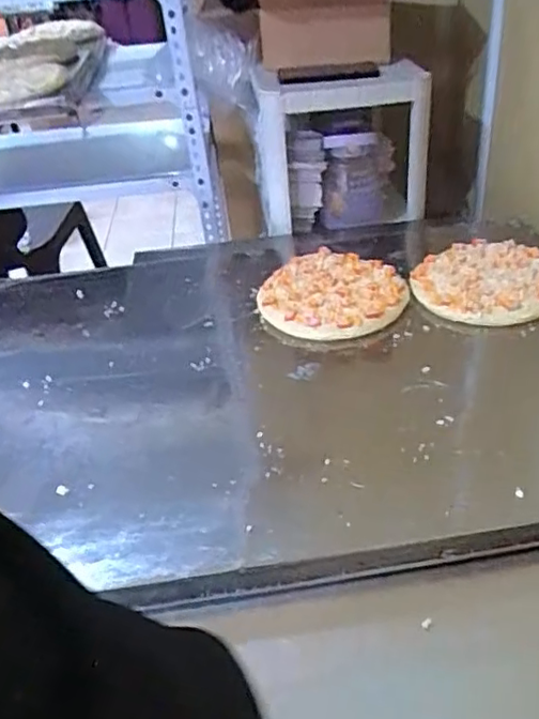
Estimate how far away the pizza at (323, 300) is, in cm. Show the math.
Endpoints: (263, 281), (403, 311)
Physical size ≈ 19.9 cm
Size in pixels = √((403 - 263)² + (311 - 281)²) = 143 px
Focal length ≈ 640 px
Depth = focal length × physical size / size in pixels = 640 × 19.9 / 143 = 89.1 cm
